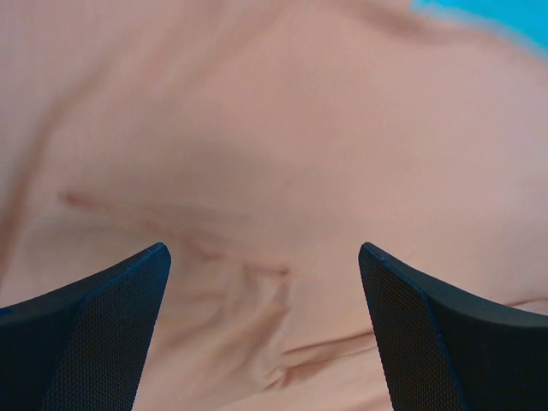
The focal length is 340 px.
Operator: How far past the fingertips, in the pointing direction, is the cloth @ (263, 137)?
Robot: 8.2 centimetres
